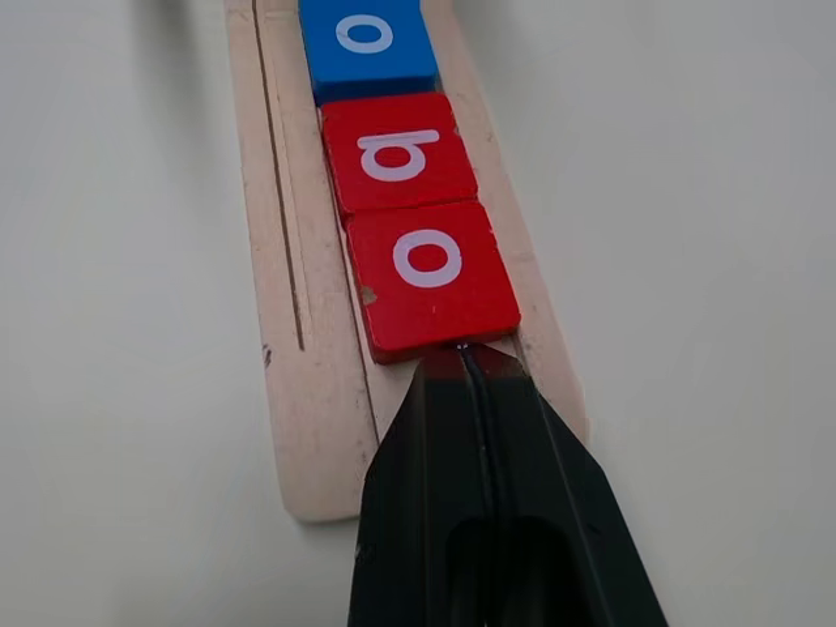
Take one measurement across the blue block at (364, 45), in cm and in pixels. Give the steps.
True size ≈ 3.2 cm
Endpoints: (306, 53), (427, 37)
Size in pixels = sqrt((427 - 306)^2 + (53 - 37)^2) = 122 px
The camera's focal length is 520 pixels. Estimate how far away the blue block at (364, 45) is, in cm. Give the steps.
Depth = focal length * true size / size in pixels = 520 * 3.2 / 122 = 13.6 cm
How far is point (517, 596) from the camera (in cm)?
6.0
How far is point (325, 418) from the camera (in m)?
0.103
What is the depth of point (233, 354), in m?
0.113
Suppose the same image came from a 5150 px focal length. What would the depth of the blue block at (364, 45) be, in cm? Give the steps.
Depth = focal length * true size / size in pixels = 5150 * 3.2 / 122 = 135.1 cm
